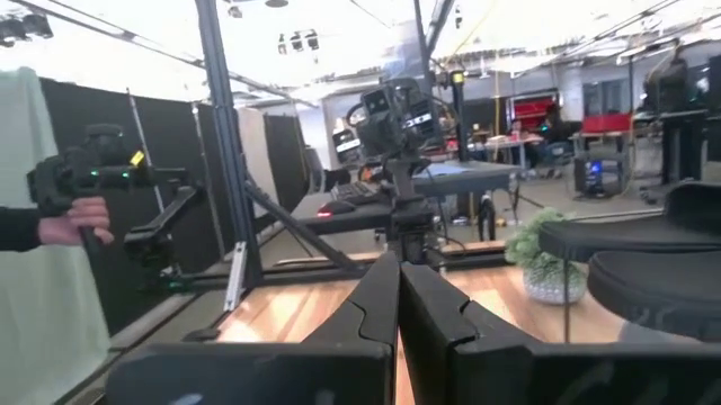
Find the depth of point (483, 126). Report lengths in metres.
Depth: 5.565 m.
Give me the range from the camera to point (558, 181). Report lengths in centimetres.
Approximately 567.2 cm.
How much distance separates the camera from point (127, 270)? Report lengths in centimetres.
I'd say 265.0 cm.
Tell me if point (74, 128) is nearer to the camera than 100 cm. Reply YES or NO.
NO.
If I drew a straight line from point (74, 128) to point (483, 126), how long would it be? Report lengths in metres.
It comes to 4.973 m.
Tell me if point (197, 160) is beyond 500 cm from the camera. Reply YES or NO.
NO.
